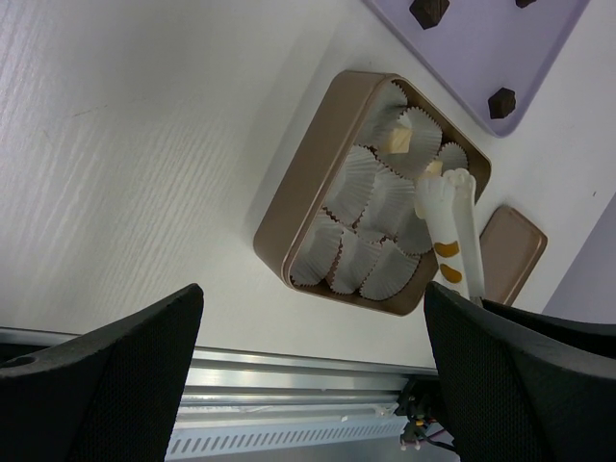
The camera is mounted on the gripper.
[request] What's the range from the camera to the point at column 473, row 234?
[reply] 25.5 cm
[request] Checking: how far is the point at column 332, row 114 from my camera right now?
[reply] 29.8 cm
[request] In this picture, how far from the camera is the point at column 578, row 188?
[reply] 63.6 cm
[request] Guess how far the point at column 136, row 160 is from the lens.
[reply] 25.6 cm
[request] How far away from the viewer does the point at column 424, row 25 sit?
[reply] 33.2 cm
[request] How far would I have to move to get from the point at column 136, row 160 to the point at column 578, row 188 in a straight line?
[reply] 68.8 cm
